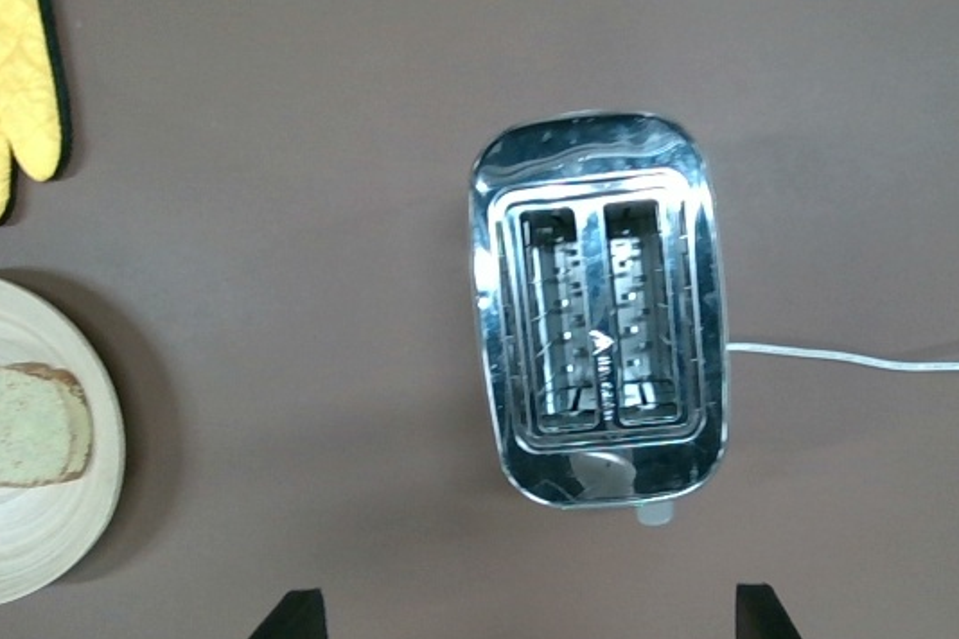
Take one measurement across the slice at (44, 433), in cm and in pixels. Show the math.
True size ≈ 11.3 cm
Edges: (44, 365), (44, 485)
Apparent size = 485 - 365 = 120 px
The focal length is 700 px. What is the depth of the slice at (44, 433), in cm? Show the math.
Distance from the camera = focal length · true size / apparent size = 700 · 11.3 / 120 = 65.9 cm
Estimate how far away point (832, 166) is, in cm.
58.9
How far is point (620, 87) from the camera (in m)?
0.59
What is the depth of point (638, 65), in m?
0.59
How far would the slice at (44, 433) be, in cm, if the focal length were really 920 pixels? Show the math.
Distance from the camera = focal length · true size / apparent size = 920 · 11.3 / 120 = 86.6 cm
